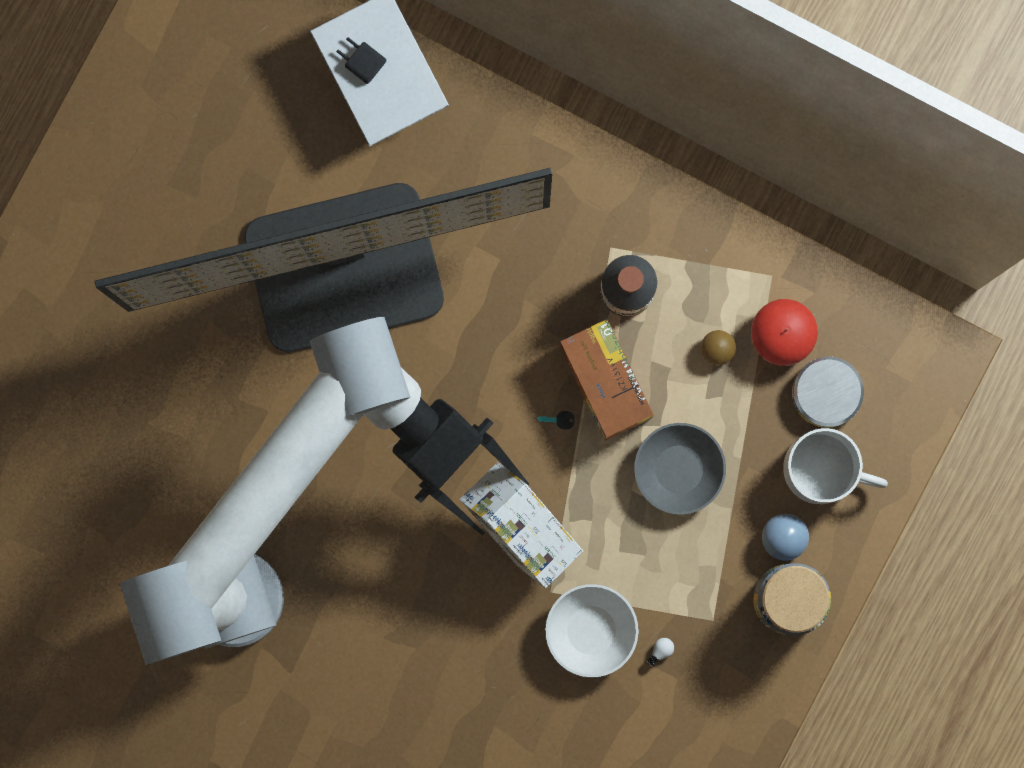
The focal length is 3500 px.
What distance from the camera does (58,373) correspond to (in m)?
4.267

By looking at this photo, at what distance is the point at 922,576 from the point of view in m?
5.132

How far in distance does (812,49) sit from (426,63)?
477 mm

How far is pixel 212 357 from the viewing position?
426.8 cm

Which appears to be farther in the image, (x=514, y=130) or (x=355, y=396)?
(x=514, y=130)

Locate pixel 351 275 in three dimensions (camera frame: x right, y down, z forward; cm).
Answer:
(-19.6, -13.2, 426.4)

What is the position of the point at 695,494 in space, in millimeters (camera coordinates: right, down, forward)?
(223, 134, 4247)

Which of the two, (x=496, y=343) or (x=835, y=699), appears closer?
(x=496, y=343)

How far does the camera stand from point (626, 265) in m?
4.153

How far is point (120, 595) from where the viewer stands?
4250mm

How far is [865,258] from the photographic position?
203.24 inches

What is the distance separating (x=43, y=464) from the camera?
4.260 m

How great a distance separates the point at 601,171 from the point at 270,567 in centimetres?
62.9

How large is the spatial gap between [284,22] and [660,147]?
101.5cm

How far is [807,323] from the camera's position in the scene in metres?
4.203

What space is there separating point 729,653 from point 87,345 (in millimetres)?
867
